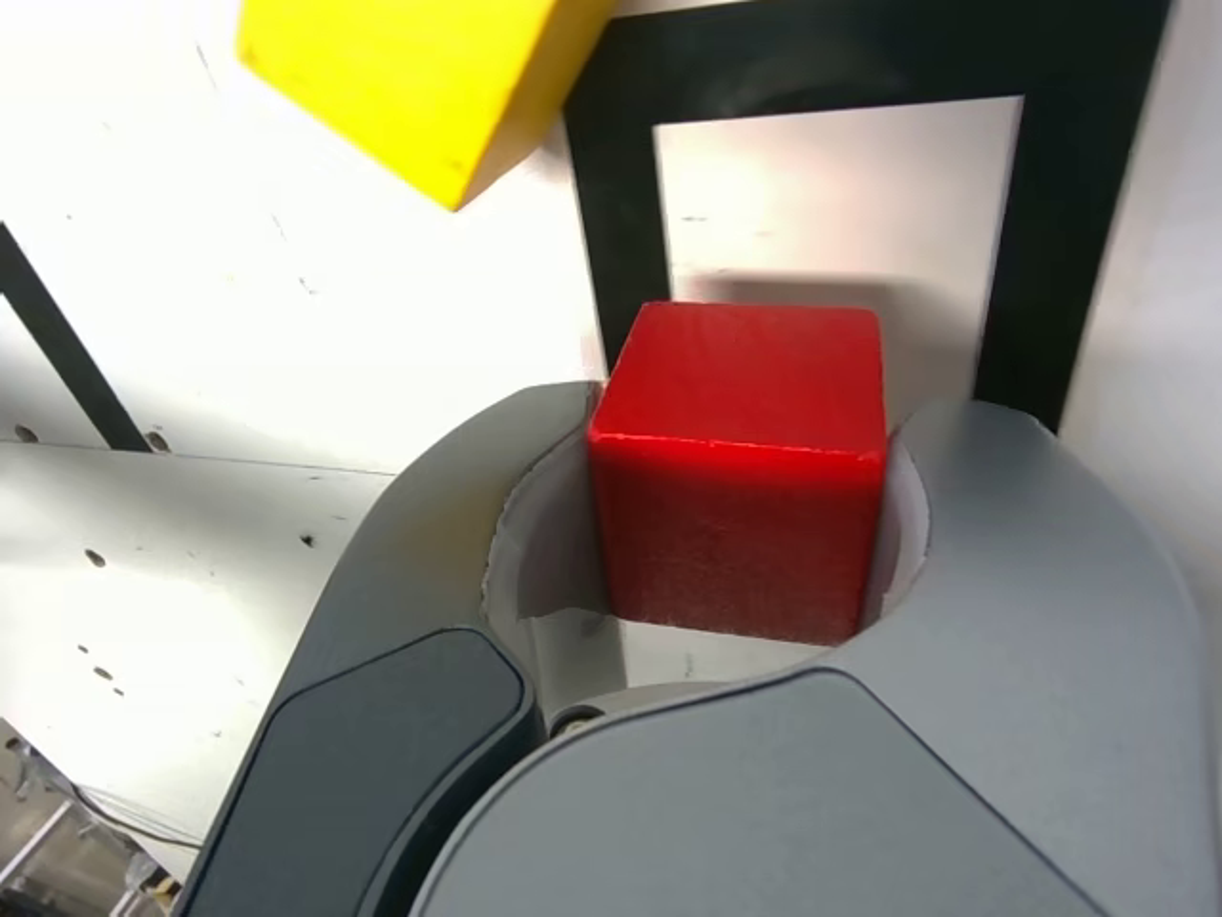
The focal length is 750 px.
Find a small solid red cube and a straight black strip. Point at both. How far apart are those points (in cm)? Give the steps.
Small solid red cube: at (739, 428), depth ≈ 10.1 cm
Straight black strip: at (111, 428), depth ≈ 25.2 cm
Gap across the image ≈ 18.7 cm
Depth gap = 25.2 − 10.1 = 15.1 cm
Straight-line distance = √(gap across the image² + depth gap²) = √(18.7² + 15.1²) = 24.0 cm
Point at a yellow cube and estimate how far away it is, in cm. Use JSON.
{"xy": [447, 90], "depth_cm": 10.6}
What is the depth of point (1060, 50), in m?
0.12
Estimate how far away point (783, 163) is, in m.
0.14
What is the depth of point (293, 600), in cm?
28.6
